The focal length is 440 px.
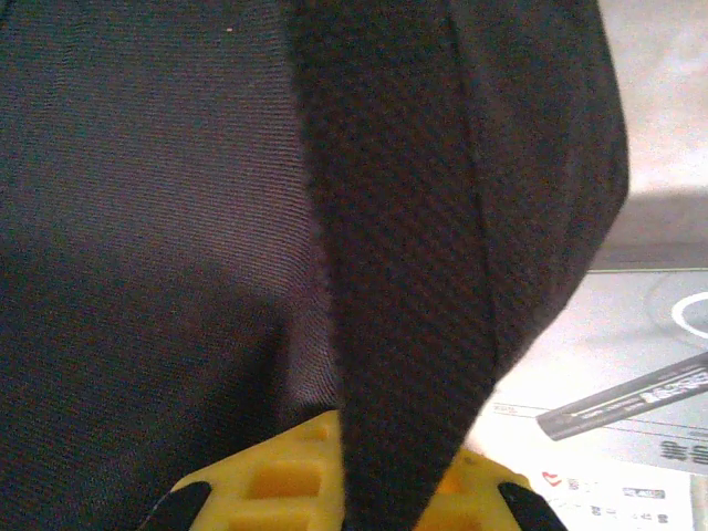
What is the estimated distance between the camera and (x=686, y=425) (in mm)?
164

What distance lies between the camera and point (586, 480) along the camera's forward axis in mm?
221

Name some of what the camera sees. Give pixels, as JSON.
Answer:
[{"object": "black woven strap", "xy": [404, 276]}]

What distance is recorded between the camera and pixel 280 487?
0.071 metres

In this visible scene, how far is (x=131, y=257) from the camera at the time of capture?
21.2 cm

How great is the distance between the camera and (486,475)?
6.5 cm

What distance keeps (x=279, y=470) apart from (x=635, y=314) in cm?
15.0

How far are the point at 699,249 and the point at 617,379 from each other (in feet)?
0.208

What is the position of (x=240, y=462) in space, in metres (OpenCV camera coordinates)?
(-0.018, 0.031, 0.069)

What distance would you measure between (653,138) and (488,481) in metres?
0.169

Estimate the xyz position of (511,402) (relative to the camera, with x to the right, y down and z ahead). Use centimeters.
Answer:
(7.1, 6.0, 19.6)

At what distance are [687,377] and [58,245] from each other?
0.962ft

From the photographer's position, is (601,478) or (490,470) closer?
(490,470)

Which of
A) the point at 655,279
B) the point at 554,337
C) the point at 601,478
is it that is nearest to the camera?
the point at 655,279

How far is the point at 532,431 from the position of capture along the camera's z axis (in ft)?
0.642

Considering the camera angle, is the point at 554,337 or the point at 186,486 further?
the point at 554,337

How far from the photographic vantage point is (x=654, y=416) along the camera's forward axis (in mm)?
169

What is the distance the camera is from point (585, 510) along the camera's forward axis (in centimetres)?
22.6
